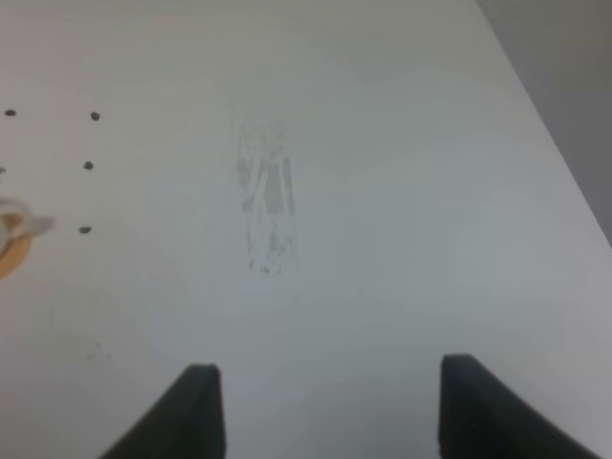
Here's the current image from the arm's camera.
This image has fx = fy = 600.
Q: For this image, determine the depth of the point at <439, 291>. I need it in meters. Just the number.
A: 0.43
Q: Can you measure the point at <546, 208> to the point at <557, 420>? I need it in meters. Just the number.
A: 0.19
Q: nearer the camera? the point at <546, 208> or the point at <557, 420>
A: point at <557, 420>
